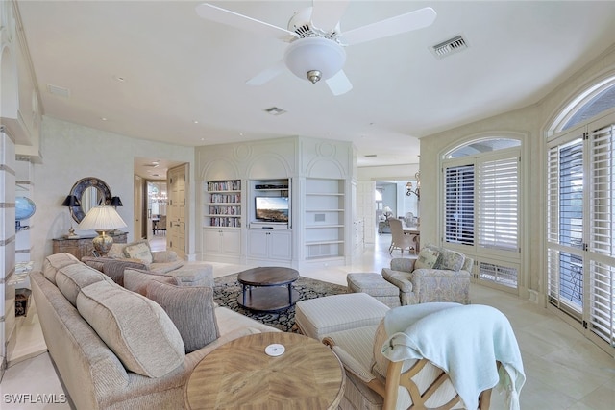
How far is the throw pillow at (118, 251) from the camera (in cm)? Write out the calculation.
Edge pixels: (106, 255), (125, 255)
True size: about 25.3 cm
Apparent size = 125 - 106 = 19 px
Focal length: about 270 px
Depth = focal length * true size / apparent size = 270 * 25.3 / 19 = 359.5 cm
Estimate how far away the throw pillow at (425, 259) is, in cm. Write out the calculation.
Edge pixels: (416, 258), (438, 258)
True size: about 30.4 cm
Apparent size = 438 - 416 = 22 px
Depth = focal length * true size / apparent size = 270 * 30.4 / 22 = 373.1 cm
